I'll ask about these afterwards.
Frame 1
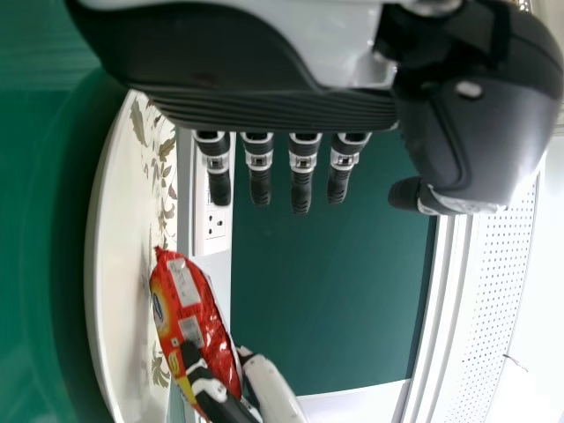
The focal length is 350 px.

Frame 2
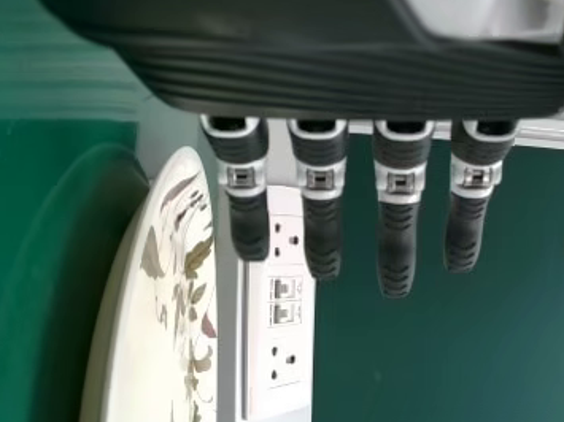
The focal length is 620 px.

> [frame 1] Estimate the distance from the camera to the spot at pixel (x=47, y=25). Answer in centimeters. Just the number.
7.9
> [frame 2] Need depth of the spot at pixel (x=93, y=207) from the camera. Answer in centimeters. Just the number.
16.2
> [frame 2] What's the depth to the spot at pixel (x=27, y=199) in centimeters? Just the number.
12.0
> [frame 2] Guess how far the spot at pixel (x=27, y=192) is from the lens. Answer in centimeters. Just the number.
12.0
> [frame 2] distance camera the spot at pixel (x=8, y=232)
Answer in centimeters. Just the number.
11.3
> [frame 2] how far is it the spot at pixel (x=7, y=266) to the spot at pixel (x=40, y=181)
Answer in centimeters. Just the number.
2.2
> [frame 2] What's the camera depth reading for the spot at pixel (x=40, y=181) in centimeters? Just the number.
12.7
